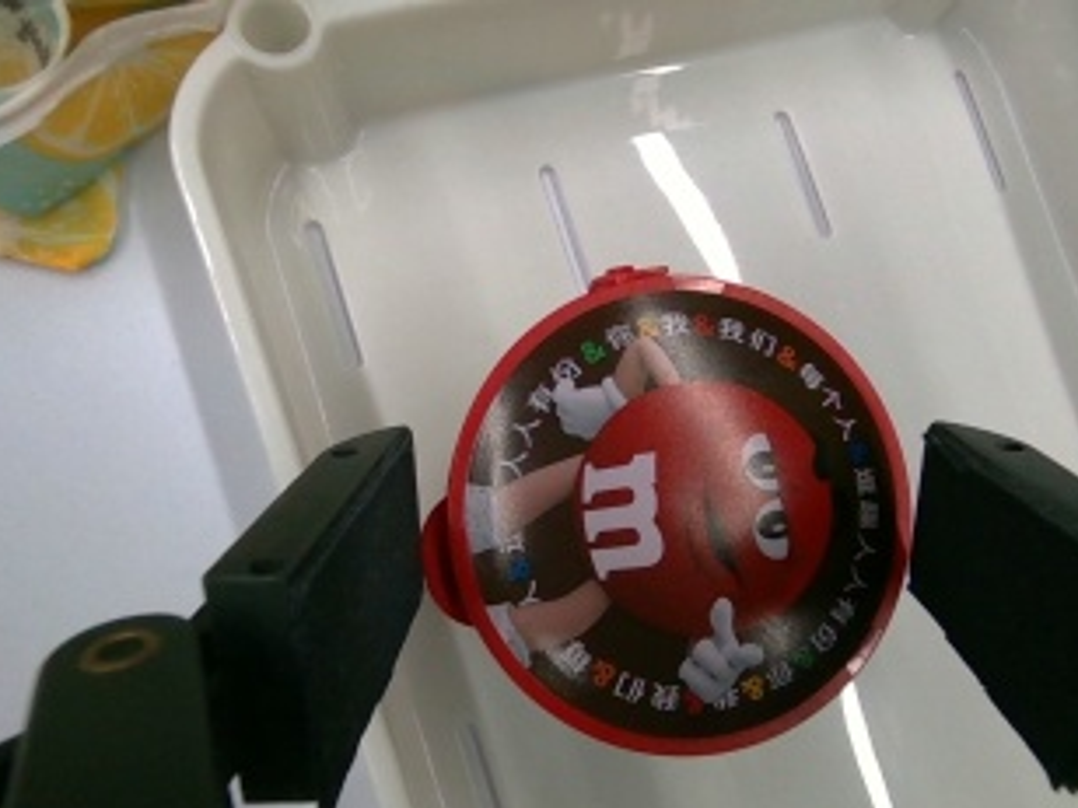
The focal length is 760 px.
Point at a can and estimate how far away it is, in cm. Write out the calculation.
Position in the image: (677, 526)
Opposite edges: (511, 349), (842, 681)
Size in pixels = sqrt((842 - 511)^2 + (681 - 349)^2) = 469 px
Physical size ≈ 5.5 cm
Distance = focal length * physical size / size in pixels = 760 * 5.5 / 469 = 8.9 cm
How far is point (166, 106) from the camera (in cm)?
16.1
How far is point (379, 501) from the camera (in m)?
0.084
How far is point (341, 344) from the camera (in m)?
0.170
